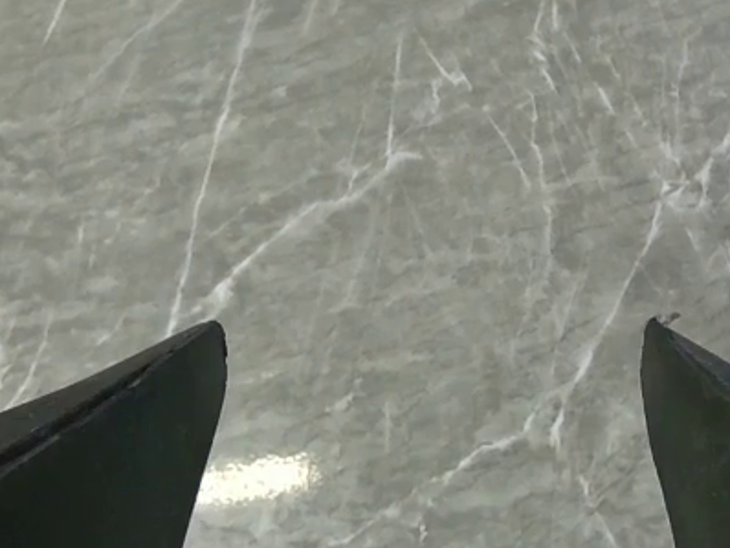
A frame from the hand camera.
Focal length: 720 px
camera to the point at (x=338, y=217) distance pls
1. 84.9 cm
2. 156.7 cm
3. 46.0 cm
3
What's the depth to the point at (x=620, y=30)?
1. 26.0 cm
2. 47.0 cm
2
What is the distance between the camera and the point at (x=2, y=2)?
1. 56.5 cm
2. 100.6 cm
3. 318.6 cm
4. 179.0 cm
1
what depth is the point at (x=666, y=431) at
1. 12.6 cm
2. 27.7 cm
1
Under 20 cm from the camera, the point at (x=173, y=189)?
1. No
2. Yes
1
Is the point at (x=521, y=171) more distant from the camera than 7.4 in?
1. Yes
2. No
1
